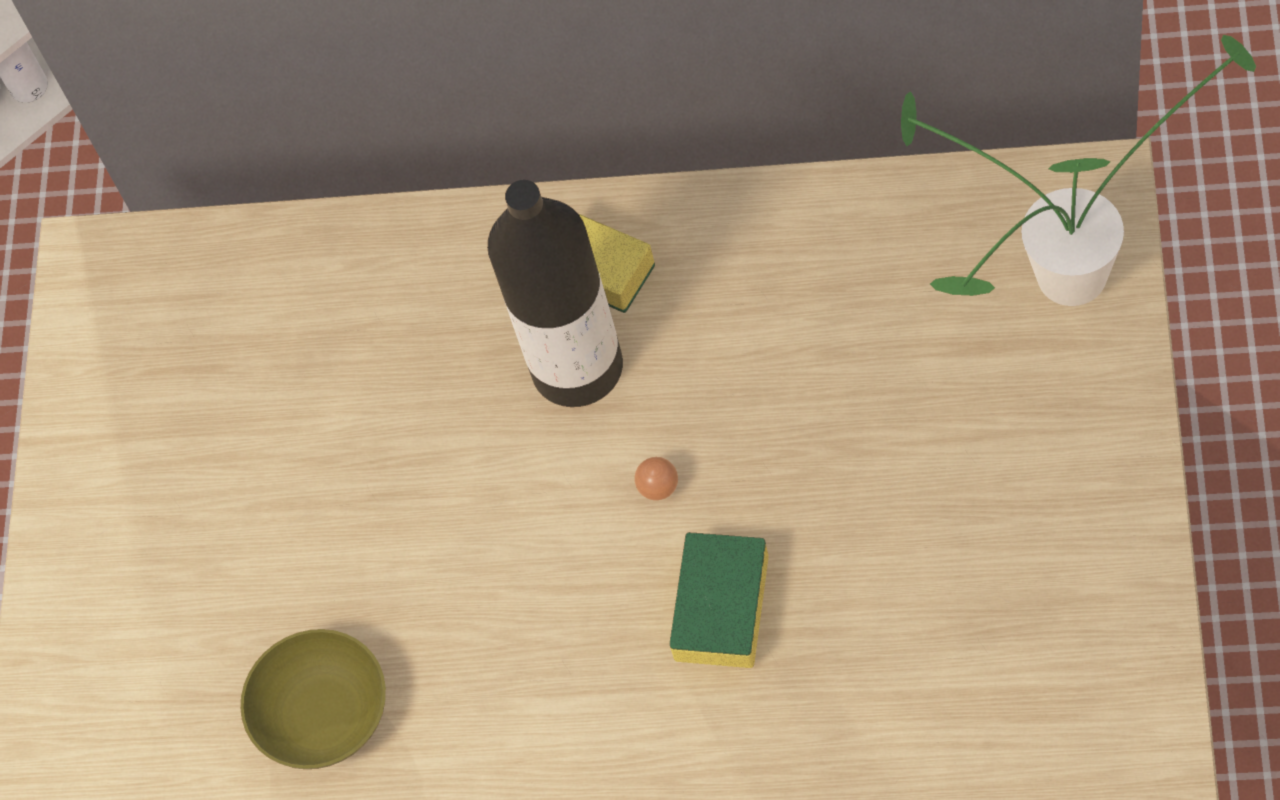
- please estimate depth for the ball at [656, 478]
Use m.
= 2.56
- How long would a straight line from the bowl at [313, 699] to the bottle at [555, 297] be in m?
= 0.43
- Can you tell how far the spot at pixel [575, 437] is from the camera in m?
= 2.63
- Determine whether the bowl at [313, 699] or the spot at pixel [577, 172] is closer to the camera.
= bowl at [313, 699]
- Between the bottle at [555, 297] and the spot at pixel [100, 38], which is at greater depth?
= spot at pixel [100, 38]
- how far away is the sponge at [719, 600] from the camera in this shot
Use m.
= 2.50
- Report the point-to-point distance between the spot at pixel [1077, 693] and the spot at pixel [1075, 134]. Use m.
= 0.79
